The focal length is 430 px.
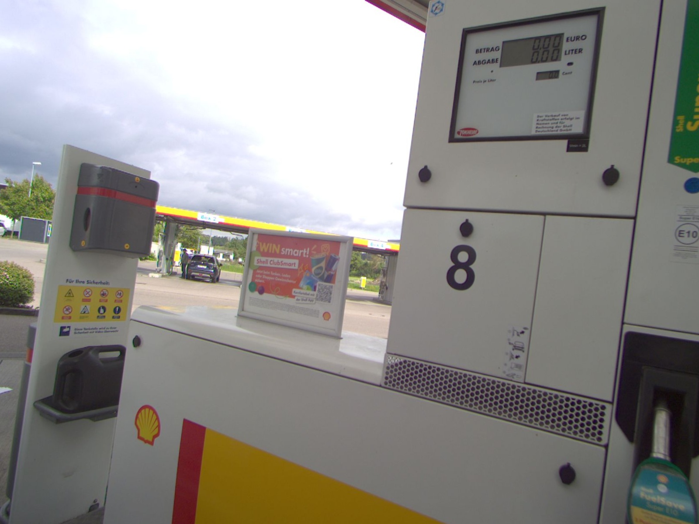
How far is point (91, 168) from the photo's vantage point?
2020 mm

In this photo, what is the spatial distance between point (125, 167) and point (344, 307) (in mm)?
20385

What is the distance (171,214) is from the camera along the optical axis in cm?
2328

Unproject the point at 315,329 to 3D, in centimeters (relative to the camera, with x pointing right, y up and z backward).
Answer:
(-101, -196, -1281)

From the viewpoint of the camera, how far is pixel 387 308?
24670 millimetres

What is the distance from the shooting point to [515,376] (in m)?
8.99

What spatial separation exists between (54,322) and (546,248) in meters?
23.8

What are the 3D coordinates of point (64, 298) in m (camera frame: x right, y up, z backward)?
(-7.95, -0.98, -11.99)

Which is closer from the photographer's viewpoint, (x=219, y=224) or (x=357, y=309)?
(x=357, y=309)

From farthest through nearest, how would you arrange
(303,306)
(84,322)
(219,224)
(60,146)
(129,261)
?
(219,224) → (303,306) → (84,322) → (129,261) → (60,146)

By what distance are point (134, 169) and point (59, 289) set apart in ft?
46.0

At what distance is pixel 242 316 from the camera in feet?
44.7

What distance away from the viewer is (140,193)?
2.04m

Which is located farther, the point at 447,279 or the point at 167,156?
the point at 447,279

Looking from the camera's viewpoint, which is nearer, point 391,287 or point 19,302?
point 19,302

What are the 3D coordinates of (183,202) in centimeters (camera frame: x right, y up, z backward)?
(-79, 27, -207)

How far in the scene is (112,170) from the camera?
82.8 inches

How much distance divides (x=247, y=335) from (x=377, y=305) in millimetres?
16891

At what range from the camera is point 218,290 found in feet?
70.1

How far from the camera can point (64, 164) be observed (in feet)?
6.46

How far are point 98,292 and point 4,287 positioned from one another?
6576mm

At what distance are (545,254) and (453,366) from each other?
1822 cm

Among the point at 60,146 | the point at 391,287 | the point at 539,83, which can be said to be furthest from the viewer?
the point at 391,287
